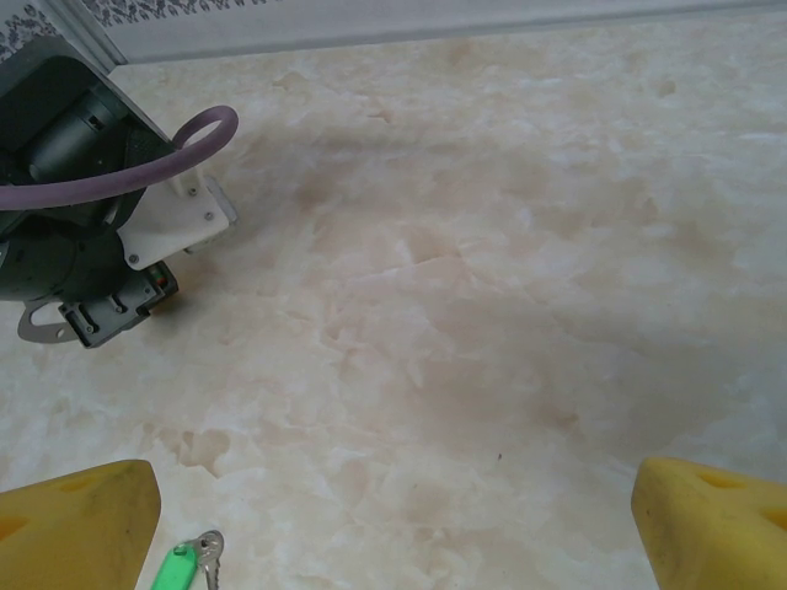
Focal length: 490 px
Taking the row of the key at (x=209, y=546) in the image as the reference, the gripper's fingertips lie above it.
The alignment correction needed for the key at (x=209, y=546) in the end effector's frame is 10 cm to the left and 17 cm down.
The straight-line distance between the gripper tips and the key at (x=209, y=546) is 23 cm.
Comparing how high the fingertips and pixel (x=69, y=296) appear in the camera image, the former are lower.
